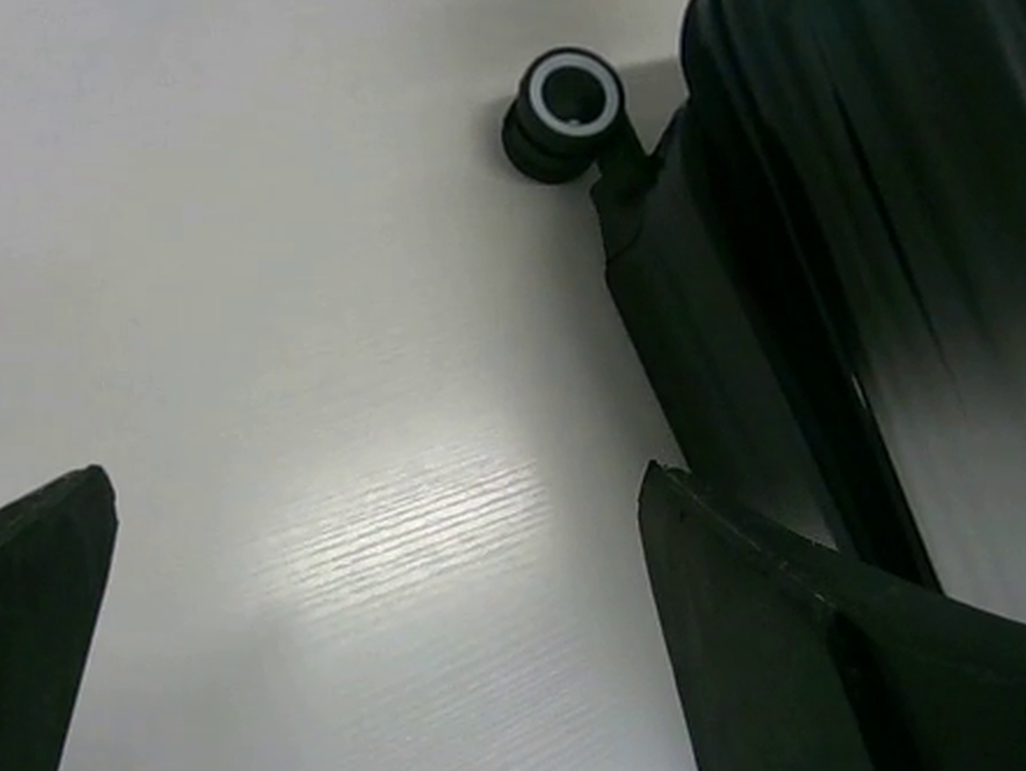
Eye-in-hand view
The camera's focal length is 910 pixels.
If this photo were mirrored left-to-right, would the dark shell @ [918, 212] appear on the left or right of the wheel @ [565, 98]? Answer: Left.
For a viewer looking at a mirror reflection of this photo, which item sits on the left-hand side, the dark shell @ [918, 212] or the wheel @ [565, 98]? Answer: The dark shell.
